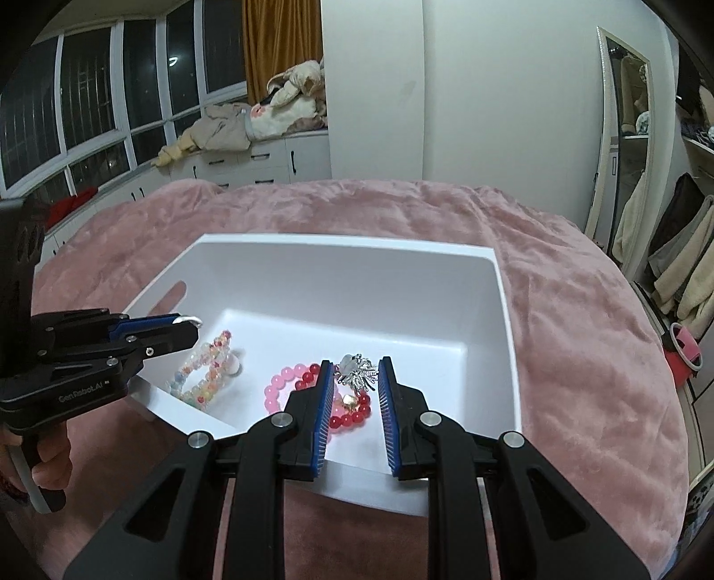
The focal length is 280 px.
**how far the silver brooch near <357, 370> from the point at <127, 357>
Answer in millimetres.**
120

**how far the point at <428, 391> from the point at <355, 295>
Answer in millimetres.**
104

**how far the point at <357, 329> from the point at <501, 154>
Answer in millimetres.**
1067

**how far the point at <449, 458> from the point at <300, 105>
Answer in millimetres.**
1536

